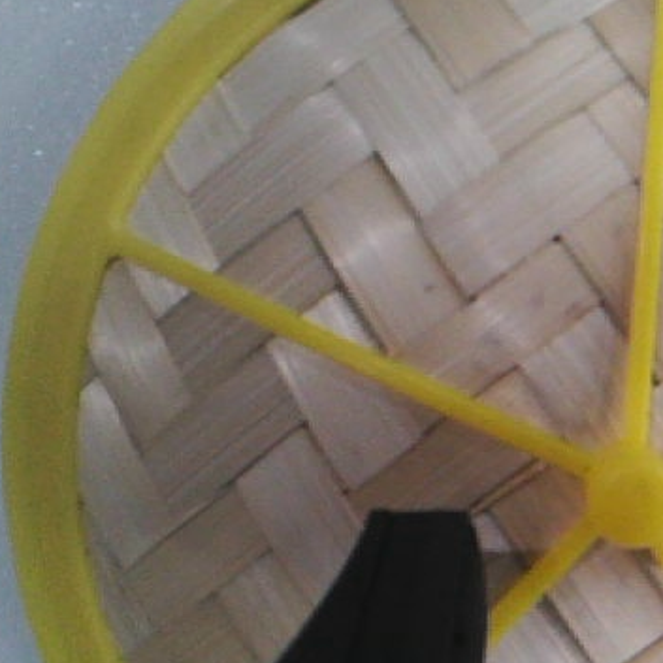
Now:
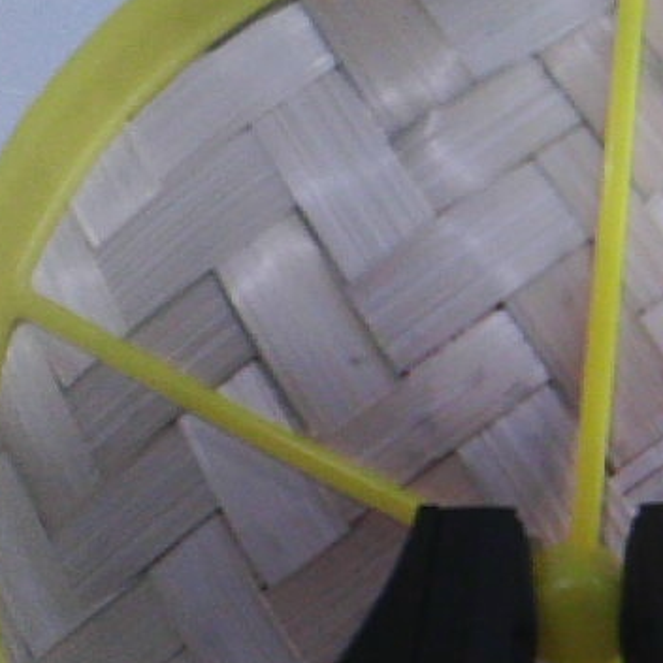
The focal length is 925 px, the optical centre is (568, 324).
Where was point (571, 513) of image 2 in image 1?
moved
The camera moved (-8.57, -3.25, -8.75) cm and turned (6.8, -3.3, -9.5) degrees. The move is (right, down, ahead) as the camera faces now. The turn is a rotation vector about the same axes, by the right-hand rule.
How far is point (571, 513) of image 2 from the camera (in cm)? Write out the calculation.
Same point in image 1: it moved, so can't triangulate
Depth: about 13.7 cm
